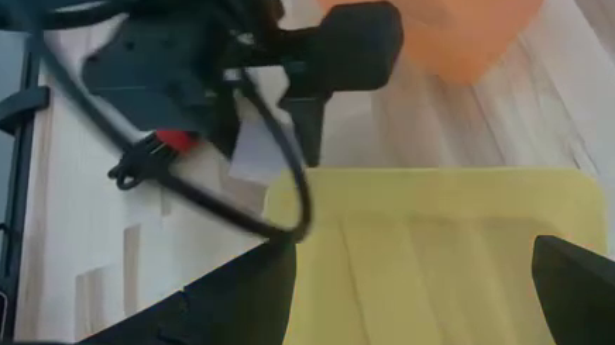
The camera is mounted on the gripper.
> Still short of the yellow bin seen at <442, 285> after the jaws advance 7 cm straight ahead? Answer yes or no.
Yes
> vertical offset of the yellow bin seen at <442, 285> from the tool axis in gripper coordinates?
Down by 11.6 cm
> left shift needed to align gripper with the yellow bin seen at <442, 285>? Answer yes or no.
No
